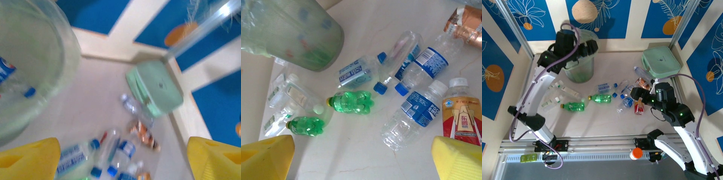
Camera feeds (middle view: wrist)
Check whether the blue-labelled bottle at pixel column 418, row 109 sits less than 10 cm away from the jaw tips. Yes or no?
No
